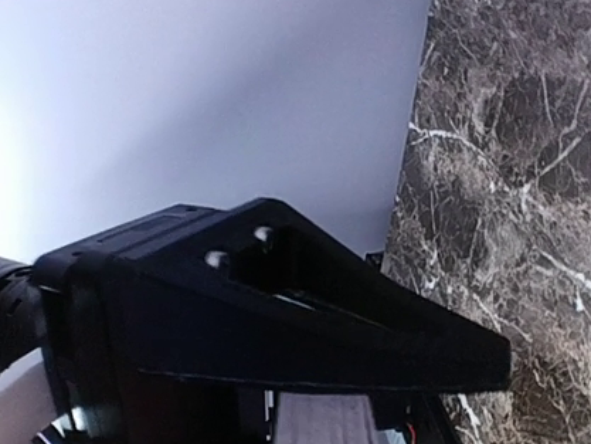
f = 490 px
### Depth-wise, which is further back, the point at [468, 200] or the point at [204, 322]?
The point at [468, 200]

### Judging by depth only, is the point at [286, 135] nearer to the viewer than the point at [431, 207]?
No

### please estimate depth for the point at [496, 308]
~32.2 cm

